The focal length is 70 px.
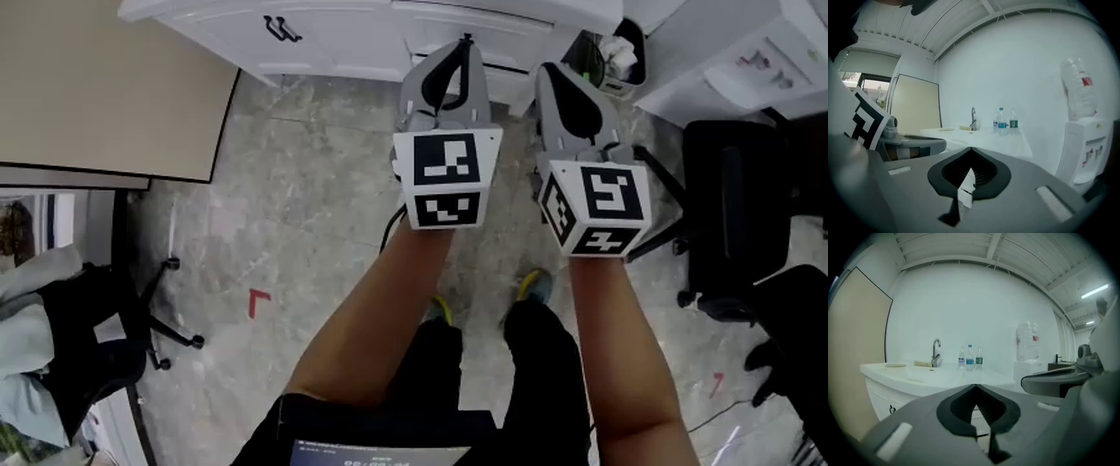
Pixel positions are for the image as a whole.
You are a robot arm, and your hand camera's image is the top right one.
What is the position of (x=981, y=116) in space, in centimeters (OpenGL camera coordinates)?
(9.3, -1.4, -81.2)

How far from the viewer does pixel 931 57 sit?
153.8cm

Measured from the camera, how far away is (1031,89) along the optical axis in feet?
1.644

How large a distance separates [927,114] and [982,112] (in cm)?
104.8

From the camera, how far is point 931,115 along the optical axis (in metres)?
1.234

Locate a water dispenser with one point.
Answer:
(1083, 150)

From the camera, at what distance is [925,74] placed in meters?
1.448

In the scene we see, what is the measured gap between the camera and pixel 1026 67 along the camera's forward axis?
0.507 meters

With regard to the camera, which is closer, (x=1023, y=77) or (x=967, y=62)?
(x=1023, y=77)

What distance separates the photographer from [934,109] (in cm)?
131.0

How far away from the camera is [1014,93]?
59.9cm

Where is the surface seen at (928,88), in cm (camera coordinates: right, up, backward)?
(-96.6, 57.3, -127.0)

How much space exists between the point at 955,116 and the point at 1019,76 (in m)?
0.990

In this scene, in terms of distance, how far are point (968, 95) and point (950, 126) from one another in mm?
628

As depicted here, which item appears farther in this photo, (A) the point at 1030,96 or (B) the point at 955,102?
(B) the point at 955,102

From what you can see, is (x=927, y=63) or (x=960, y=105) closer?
(x=960, y=105)

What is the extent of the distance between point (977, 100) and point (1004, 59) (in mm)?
601

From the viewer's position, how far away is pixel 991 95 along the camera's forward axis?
744mm
